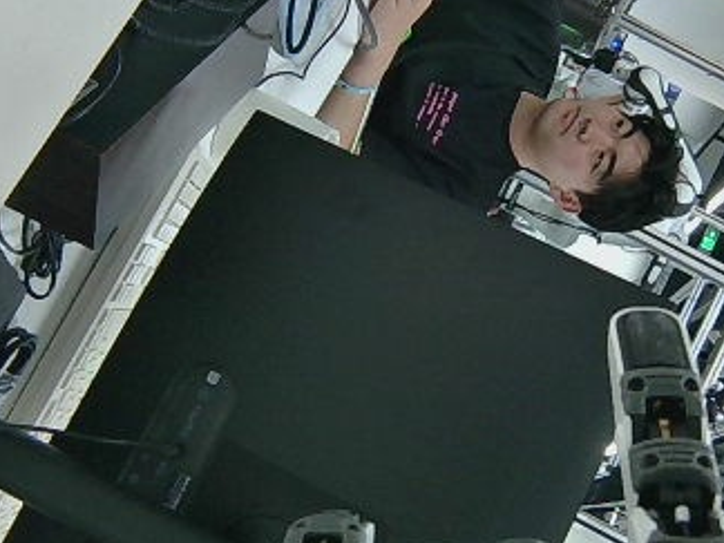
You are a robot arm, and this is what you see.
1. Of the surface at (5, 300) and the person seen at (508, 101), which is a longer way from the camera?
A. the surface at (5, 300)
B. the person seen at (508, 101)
B
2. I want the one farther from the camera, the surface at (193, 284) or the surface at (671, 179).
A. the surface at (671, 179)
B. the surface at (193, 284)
A
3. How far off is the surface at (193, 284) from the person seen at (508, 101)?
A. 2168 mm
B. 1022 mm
B
